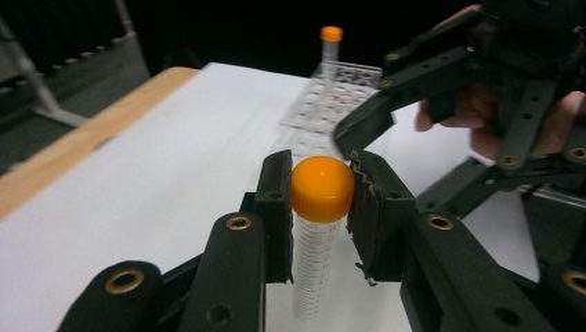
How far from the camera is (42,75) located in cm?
180.8

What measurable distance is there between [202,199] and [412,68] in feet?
0.80

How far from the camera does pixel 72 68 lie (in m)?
1.94

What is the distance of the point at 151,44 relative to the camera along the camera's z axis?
1.34 metres

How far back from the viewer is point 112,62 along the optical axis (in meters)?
1.99

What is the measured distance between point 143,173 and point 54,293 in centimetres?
14.5

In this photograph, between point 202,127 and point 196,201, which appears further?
point 202,127

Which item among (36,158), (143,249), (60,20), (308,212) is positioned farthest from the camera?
(60,20)

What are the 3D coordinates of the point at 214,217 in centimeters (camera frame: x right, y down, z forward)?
(-7.8, 5.3, 30.5)

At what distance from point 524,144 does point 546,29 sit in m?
0.06

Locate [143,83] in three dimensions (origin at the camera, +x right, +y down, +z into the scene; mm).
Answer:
(-884, -490, 1774)

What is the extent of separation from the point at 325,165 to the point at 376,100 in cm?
9.1

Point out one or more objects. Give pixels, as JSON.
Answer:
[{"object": "orange-capped clear plastic tube", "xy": [319, 228]}]

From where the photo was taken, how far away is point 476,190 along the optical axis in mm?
129

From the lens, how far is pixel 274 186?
84 mm

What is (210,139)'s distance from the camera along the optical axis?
40.2cm

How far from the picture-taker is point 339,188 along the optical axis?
9.4 cm

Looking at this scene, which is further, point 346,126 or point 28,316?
point 28,316
